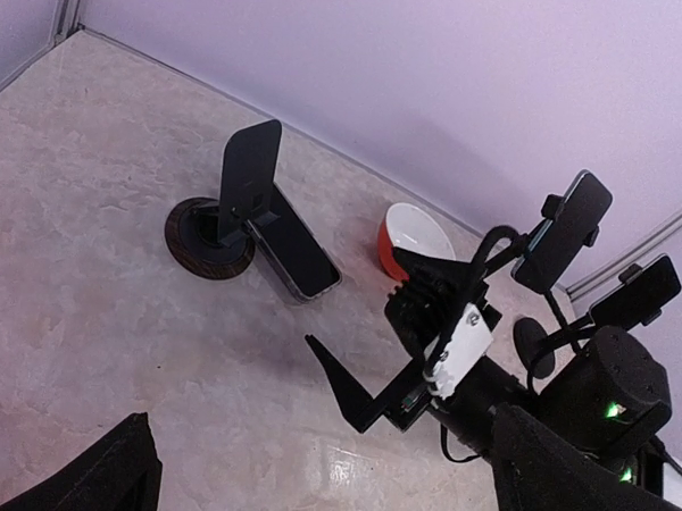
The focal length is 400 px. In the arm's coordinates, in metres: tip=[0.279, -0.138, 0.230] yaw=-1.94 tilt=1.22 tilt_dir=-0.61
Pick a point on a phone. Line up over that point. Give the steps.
Phone: at (299, 260)
Going straight down, the gripper lands at: (157, 478)
Error right in the picture ≈ 0.105 m
Error up in the picture ≈ 0.228 m
Picture right, in the arm's axes = (cos(yaw), sin(yaw)) = (cos(-1.94), sin(-1.94)) = (-0.361, -0.933)
Picture up, in the arm's axes = (-sin(yaw), cos(yaw)) = (0.933, -0.361)
Move = error right × picture right + error up × picture up = 0.105 × (-0.361, -0.933) + 0.228 × (0.933, -0.361) = (0.175, -0.180) m
New position = tip + move = (0.279, -0.138) + (0.175, -0.180) = (0.454, -0.318) m
Length of the move = √(0.175² + (-0.180)²) = 0.251 m
Lined up already (within 0.02 m)? 0.251 ≥ 0.02, so no
